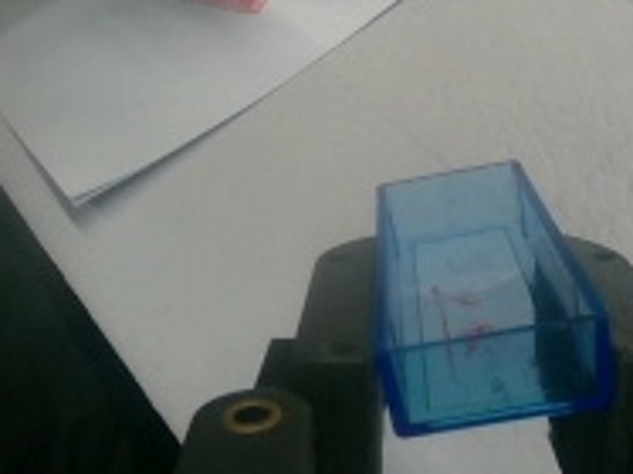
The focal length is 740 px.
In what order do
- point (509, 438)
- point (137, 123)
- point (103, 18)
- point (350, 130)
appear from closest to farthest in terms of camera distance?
1. point (509, 438)
2. point (350, 130)
3. point (137, 123)
4. point (103, 18)

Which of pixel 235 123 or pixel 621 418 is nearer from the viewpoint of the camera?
pixel 621 418

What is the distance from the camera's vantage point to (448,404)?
0.077 m

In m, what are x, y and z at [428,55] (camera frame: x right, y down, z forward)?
(0.039, -0.062, 0.251)

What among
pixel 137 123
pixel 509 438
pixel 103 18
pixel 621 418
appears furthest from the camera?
pixel 103 18

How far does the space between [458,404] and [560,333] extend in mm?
13

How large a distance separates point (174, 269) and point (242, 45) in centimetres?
9.3

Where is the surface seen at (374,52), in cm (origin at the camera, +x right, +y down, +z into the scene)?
(2.1, -6.4, 25.7)

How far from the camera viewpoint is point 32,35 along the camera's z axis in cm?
30.2

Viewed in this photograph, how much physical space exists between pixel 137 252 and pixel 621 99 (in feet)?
0.517

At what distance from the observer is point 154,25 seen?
289mm

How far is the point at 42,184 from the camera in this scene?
0.258 m

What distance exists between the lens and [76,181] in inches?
9.92

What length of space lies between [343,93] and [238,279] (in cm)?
7.5

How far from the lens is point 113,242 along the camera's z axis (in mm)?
237

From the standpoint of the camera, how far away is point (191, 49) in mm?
277

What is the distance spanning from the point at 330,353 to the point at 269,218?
0.151 m

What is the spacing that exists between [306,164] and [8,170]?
107mm

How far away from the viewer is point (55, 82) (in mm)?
283

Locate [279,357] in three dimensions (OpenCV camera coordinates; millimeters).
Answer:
(-4, 14, 83)

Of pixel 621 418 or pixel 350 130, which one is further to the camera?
pixel 350 130

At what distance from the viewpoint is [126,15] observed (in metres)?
0.296

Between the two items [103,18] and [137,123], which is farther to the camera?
[103,18]
